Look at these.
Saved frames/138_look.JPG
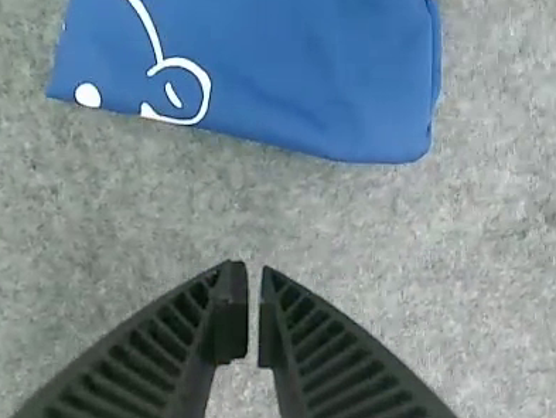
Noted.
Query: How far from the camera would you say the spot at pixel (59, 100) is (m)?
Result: 0.258
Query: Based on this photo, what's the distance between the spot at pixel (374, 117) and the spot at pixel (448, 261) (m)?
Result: 0.088
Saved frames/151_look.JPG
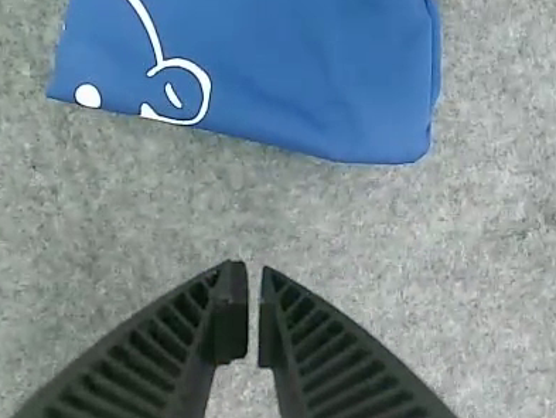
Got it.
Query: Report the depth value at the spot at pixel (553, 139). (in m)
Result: 0.300
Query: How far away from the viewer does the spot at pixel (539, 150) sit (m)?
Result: 0.300
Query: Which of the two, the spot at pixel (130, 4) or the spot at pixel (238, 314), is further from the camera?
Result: spot at pixel (130, 4)
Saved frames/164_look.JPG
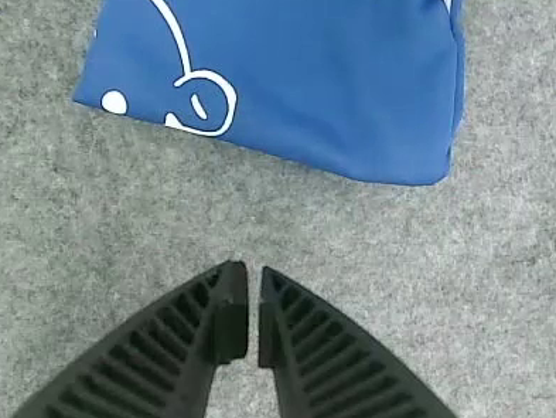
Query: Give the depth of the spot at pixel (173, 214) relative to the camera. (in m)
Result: 0.273
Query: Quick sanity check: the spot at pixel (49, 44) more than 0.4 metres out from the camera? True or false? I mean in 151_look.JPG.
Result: False
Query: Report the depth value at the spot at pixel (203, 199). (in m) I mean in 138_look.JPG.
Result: 0.274
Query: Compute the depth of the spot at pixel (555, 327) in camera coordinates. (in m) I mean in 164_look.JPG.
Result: 0.315
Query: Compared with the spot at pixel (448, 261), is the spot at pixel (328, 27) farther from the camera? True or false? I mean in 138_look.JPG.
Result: False
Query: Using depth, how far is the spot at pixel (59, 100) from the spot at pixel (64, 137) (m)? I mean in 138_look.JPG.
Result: 0.015
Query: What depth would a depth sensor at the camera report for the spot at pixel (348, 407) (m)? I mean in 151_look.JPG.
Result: 0.093
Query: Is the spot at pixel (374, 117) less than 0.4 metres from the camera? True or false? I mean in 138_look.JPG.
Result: True
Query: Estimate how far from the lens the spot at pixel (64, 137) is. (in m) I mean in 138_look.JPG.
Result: 0.261
